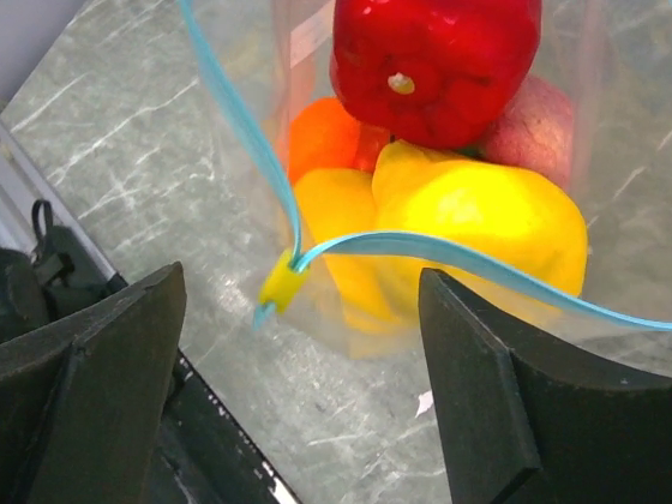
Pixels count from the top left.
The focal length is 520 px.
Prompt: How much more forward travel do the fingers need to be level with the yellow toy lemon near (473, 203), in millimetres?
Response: Looks like 44 mm.

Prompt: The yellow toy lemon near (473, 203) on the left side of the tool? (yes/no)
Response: no

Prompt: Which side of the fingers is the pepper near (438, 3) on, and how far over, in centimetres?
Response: Should be 4.3 cm right.

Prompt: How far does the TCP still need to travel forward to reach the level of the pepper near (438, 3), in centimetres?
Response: The pepper near (438, 3) is 7.8 cm ahead.

